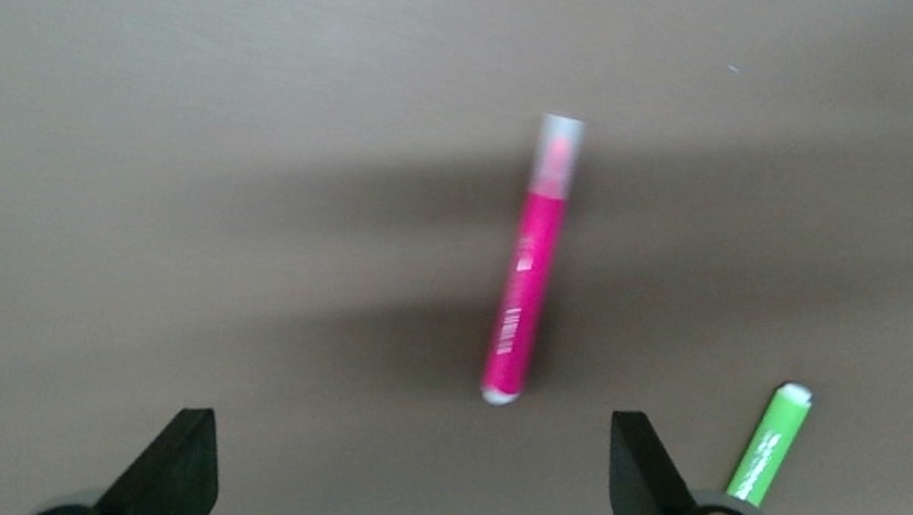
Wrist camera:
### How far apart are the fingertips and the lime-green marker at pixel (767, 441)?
approximately 0.235 m

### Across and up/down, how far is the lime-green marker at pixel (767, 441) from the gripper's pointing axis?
0.160 m right; 0.081 m down

